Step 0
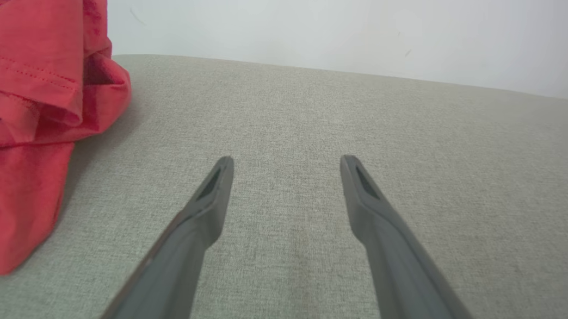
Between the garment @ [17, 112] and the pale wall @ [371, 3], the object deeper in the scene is the pale wall.
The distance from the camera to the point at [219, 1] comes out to 54.2 centimeters.
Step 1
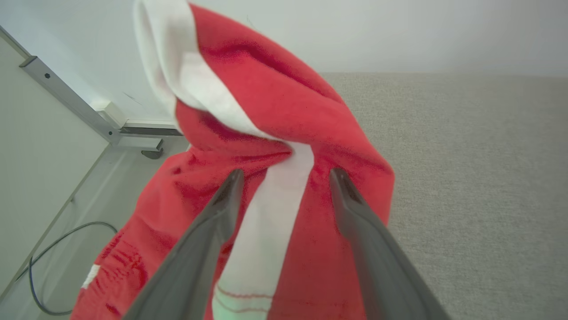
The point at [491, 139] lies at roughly 22.8 centimeters from the camera.
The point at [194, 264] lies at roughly 6.4 centimeters from the camera.
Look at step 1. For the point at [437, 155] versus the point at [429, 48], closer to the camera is the point at [437, 155].
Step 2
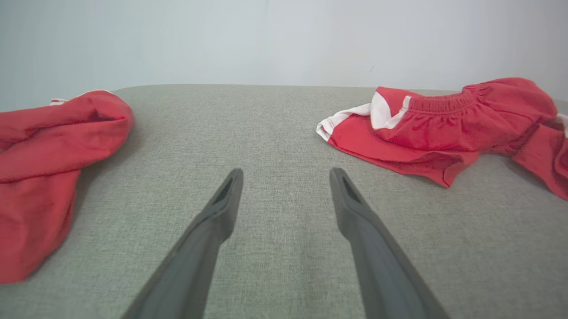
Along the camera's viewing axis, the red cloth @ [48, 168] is 16.6 centimeters out.
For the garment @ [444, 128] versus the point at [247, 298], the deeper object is the garment @ [444, 128].
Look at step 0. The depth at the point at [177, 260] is 6.6 centimeters.
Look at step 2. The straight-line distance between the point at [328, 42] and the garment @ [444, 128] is 42.7 centimeters.
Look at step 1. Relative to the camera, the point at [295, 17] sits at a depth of 41.7 centimeters.
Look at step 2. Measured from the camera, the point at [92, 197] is 18.7 centimeters away.
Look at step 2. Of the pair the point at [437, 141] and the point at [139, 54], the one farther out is the point at [139, 54].
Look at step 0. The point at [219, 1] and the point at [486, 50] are 59.5 centimeters apart.
